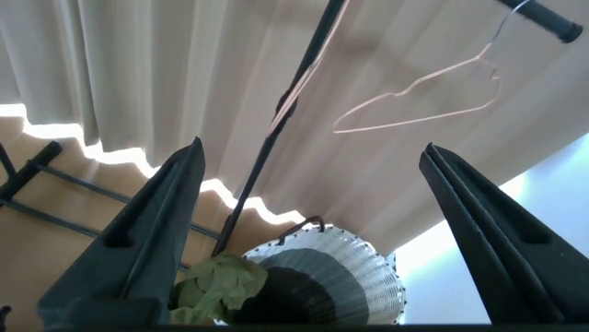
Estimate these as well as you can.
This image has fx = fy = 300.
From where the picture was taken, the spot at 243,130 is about 106.4 centimeters away.
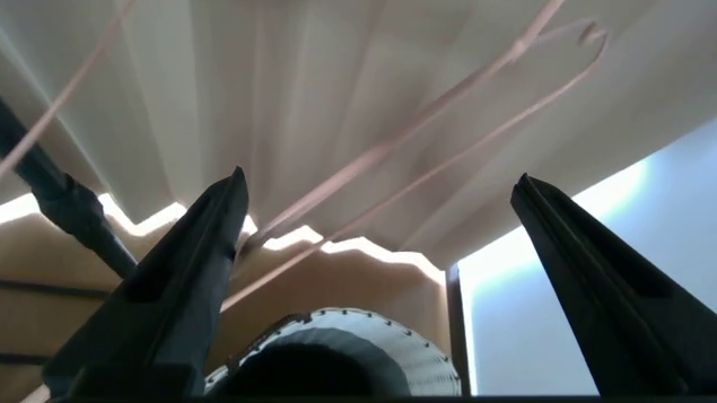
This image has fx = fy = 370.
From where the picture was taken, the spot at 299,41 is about 50.0 centimeters away.
